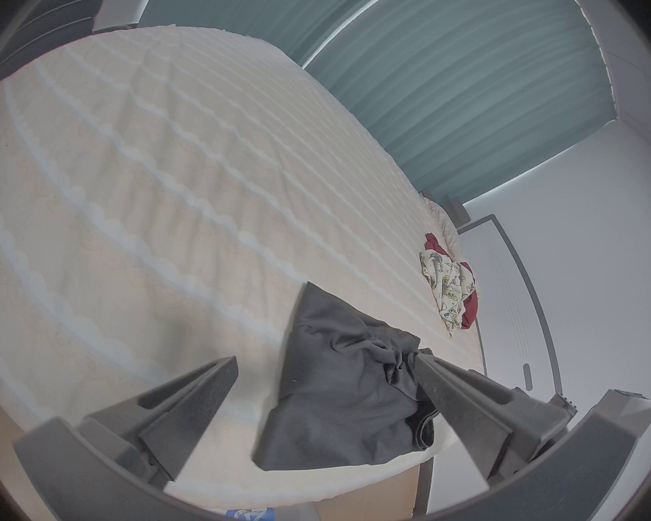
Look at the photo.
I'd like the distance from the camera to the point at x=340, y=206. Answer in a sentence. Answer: The camera sees the point at x=340, y=206 at a depth of 0.381 meters.
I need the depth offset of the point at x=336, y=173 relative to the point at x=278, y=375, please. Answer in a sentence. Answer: Measured from the camera, the point at x=336, y=173 sits behind the point at x=278, y=375 by 0.272 meters.
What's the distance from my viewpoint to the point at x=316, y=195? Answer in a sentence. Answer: Relative to the camera, the point at x=316, y=195 sits at a depth of 0.336 meters.
